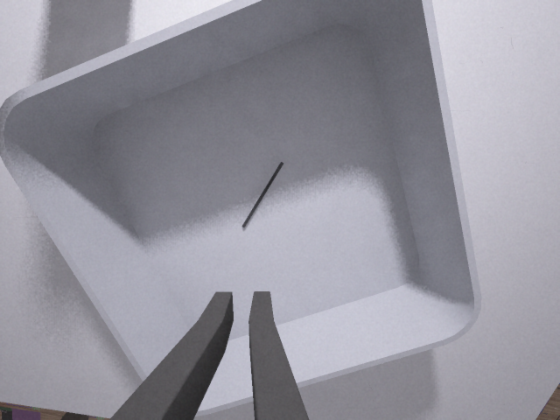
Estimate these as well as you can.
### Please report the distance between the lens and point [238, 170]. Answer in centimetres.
23.0

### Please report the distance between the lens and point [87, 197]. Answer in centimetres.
20.0

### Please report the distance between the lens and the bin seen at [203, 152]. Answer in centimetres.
22.5

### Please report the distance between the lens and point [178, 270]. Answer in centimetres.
25.5

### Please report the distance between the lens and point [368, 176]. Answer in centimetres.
23.3

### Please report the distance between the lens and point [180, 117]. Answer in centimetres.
21.7

